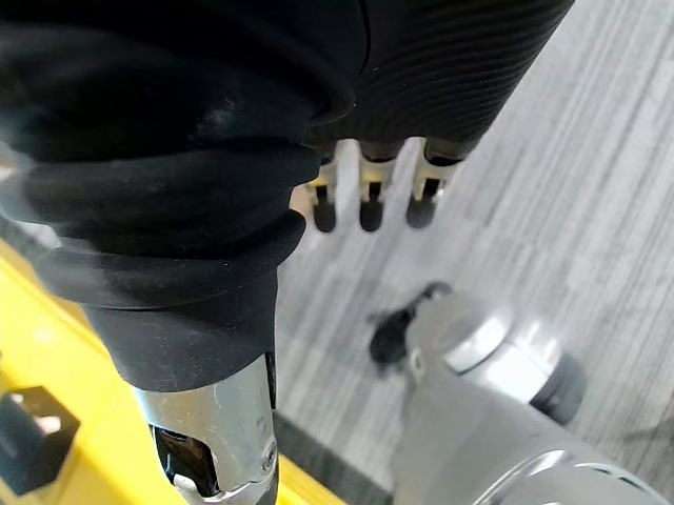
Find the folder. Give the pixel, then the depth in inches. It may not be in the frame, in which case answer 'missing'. missing
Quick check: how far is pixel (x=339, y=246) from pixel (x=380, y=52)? 22.6 in.
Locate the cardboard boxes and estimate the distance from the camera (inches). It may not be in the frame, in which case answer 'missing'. missing
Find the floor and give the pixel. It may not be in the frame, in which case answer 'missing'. (x=590, y=189)
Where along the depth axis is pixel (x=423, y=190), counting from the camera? 6.8 in.
